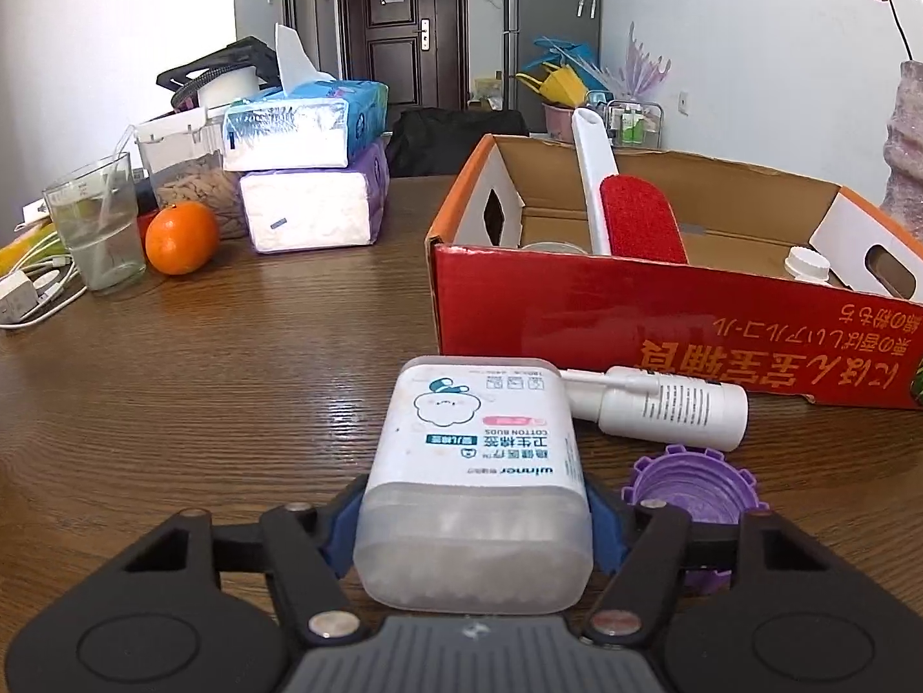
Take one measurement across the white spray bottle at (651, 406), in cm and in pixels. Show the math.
Physical size ≈ 2.6 cm
Endpoints: (647, 440), (657, 373)
Size in pixels = √((657 - 647)² + (440 - 373)²) = 68 px
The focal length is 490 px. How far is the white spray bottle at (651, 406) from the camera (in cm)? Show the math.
Depth = focal length × physical size / size in pixels = 490 × 2.6 / 68 = 18.7 cm
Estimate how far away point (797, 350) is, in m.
0.184
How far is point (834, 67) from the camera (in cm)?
71.4
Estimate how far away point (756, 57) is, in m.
1.008
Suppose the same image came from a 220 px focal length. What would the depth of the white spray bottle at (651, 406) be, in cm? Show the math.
Depth = focal length × physical size / size in pixels = 220 × 2.6 / 68 = 8.4 cm
